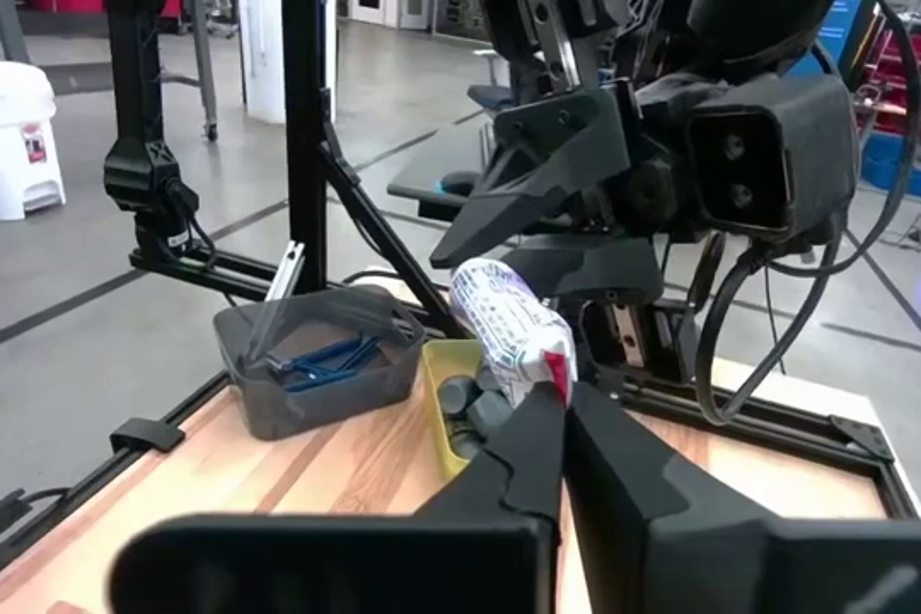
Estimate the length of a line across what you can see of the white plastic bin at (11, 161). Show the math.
Real size ≈ 66.7 cm
Edge pixels: (14, 63), (14, 219)
Apparent size = 219 - 63 = 156 px
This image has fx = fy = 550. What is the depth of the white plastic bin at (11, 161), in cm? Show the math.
Distance from the camera = focal length · real size / apparent size = 550 · 66.7 / 156 = 235.2 cm
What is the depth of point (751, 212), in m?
0.198
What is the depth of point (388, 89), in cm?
494.1
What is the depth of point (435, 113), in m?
4.624
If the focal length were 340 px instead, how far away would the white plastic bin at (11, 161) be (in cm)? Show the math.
Distance from the camera = focal length · real size / apparent size = 340 · 66.7 / 156 = 145.4 cm
